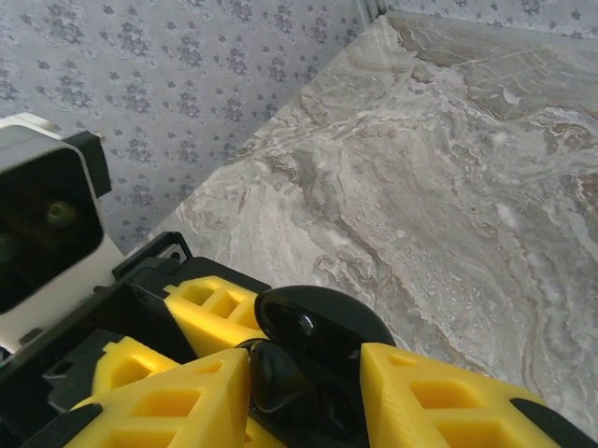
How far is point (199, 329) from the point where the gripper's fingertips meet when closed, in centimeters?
4.7

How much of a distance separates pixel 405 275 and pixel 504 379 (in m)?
0.134

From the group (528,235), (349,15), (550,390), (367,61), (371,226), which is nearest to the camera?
(550,390)

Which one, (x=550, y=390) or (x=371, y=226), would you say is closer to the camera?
(x=550, y=390)

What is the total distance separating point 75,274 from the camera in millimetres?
135

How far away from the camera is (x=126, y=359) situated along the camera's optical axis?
110mm

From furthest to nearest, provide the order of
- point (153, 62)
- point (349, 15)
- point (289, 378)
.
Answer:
point (349, 15), point (153, 62), point (289, 378)

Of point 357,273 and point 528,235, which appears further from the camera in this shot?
point 357,273

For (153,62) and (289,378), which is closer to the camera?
(289,378)

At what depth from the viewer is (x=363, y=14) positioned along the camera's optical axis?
0.744 metres

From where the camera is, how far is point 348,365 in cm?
9.7

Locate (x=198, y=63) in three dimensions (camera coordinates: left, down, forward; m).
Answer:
(0.171, -0.271, 0.609)

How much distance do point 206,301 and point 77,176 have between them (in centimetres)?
5.8

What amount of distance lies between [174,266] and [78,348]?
4.2 centimetres

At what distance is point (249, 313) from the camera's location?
5.00 inches

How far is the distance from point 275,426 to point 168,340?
0.223 ft

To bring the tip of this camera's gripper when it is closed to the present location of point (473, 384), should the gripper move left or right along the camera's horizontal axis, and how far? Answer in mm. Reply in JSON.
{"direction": "right", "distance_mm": 31}

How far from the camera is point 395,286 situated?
0.405 m

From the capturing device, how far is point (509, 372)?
12.56 inches

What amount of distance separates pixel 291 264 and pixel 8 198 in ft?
1.299

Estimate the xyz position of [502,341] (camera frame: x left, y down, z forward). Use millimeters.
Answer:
(-187, 108, 334)

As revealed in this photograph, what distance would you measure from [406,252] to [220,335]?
1.105ft

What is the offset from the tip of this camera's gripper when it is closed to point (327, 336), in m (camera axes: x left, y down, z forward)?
(-0.006, -0.005, 0.004)

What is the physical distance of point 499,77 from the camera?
1.633ft

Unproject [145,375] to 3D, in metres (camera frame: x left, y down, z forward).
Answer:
(0.047, 0.046, 0.111)

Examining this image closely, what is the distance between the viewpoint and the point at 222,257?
0.542 meters

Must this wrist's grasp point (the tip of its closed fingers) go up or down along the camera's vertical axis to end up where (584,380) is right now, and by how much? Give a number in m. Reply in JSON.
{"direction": "down", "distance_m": 0.092}
